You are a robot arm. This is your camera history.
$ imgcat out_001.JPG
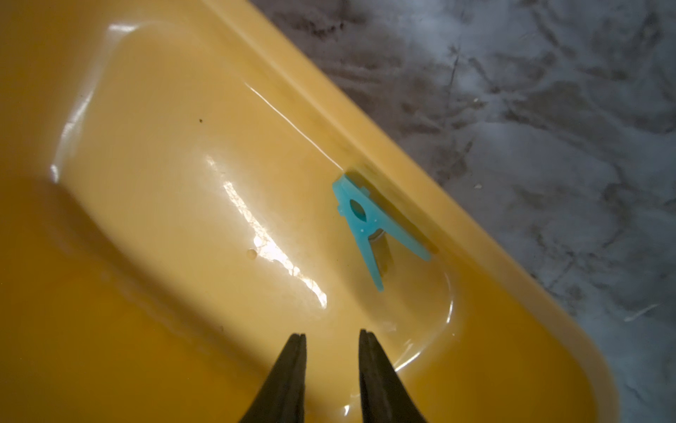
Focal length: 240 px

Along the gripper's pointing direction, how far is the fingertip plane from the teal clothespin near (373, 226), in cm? 3.4 cm
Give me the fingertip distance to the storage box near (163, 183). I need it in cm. 11.2 cm
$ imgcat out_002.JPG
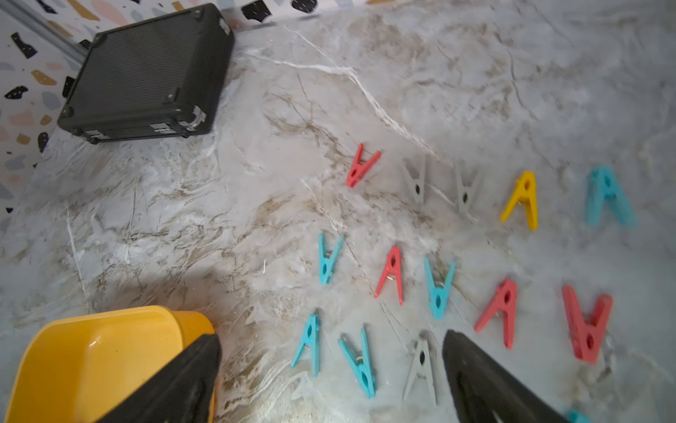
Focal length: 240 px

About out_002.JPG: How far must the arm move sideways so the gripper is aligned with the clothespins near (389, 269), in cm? right: 5.8 cm
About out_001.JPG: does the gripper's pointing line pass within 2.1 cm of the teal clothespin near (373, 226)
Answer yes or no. no
